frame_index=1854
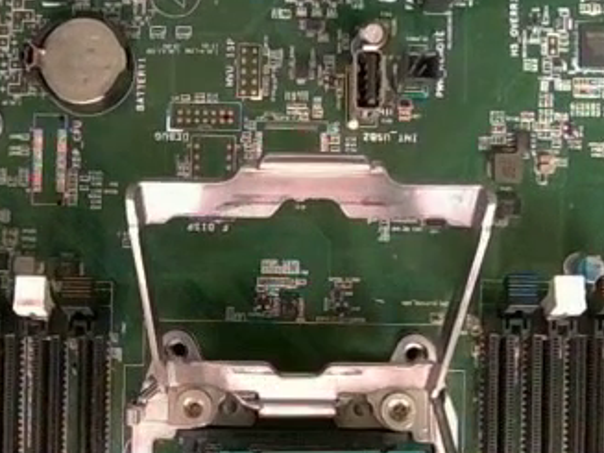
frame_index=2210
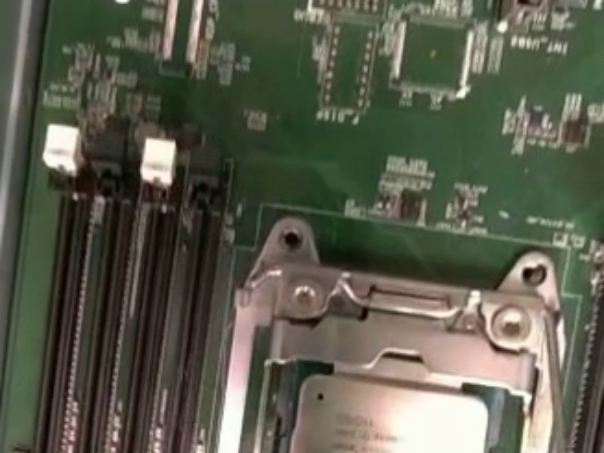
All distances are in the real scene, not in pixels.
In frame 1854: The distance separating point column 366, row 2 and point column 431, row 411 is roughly 9.8 centimetres.
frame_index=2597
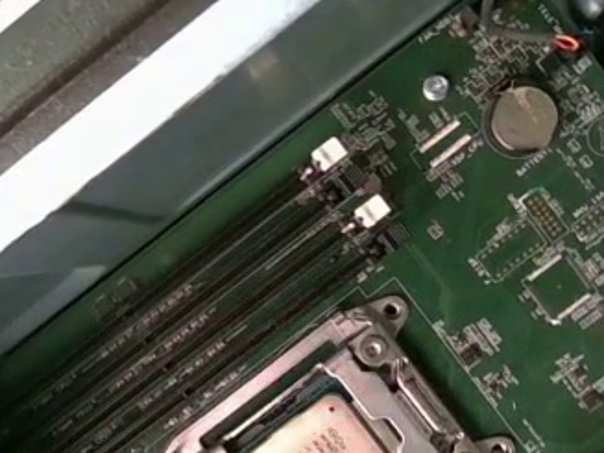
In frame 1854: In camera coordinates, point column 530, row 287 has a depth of 15.9 centimetres.
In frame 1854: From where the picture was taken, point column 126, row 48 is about 17.1 centimetres away.
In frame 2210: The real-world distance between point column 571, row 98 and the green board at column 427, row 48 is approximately 3.4 centimetres.
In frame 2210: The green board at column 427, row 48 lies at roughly 16.9 centimetres from the camera.
